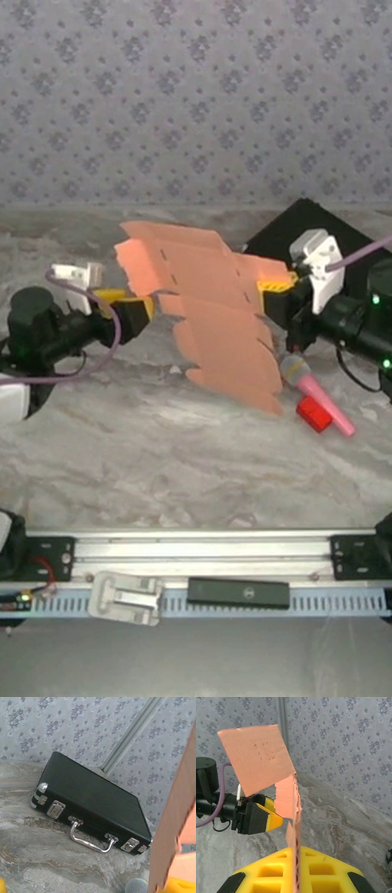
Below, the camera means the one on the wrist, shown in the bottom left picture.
The axial distance from the jaws to the black case at (x=94, y=802) is 34.5 centimetres.
To line up with the black case at (x=94, y=802), the gripper must shift right.
